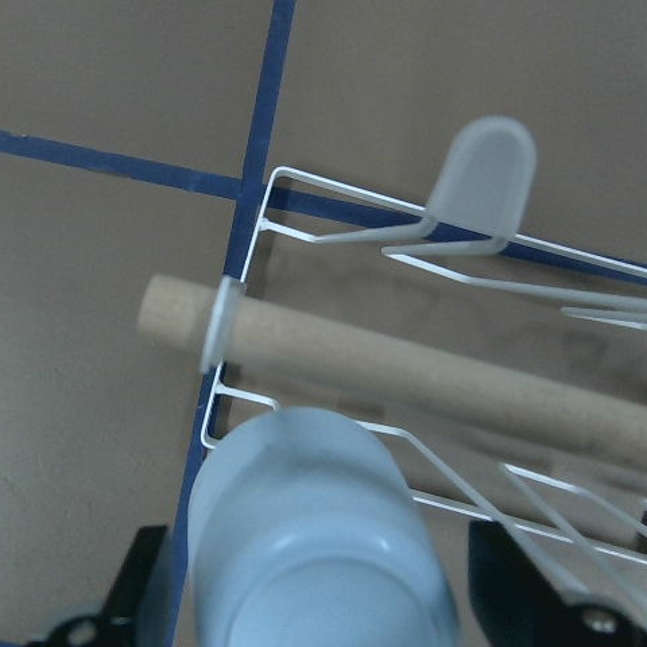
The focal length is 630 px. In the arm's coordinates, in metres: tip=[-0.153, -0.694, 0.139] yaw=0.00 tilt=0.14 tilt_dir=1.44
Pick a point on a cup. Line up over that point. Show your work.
Cup: at (309, 539)
Going straight down, the gripper lands at: (317, 549)
Gap right in the image ≈ -0.003 m
Gap up in the image ≈ 0.008 m
Image right, in the arm's axes = (cos(yaw), sin(yaw)) = (cos(0.00), sin(0.00)) = (1.000, 0.000)
Image up, in the arm's axes = (-sin(yaw), cos(yaw)) = (0.000, 1.000)
Move = gap right × image right + gap up × image up = -0.003 × (1.000, 0.000) + 0.008 × (0.000, 1.000) = (-0.003, 0.008) m
Goal = tip + move = (-0.153, -0.694) + (-0.003, 0.008) = (-0.156, -0.686) m
Length of the move = √((-0.003)² + 0.008²) = 0.009 m
Lined up to begin with (within 0.02 m)? 0.009 < 0.02, so yes
